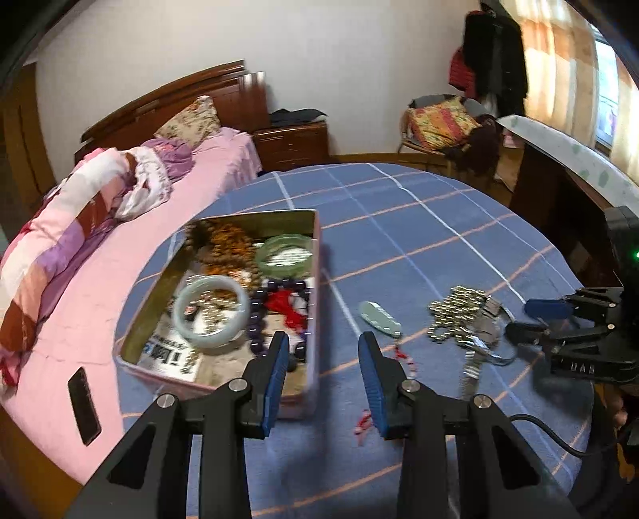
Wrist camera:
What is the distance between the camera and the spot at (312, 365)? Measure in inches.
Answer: 5.3 in.
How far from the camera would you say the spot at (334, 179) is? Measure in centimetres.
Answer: 40.6 cm.
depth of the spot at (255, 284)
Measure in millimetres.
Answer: 237 mm.
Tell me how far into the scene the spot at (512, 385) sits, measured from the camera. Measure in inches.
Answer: 5.6 in.
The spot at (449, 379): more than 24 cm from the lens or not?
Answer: No.
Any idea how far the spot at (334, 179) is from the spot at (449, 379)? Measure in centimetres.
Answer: 35.7 cm.
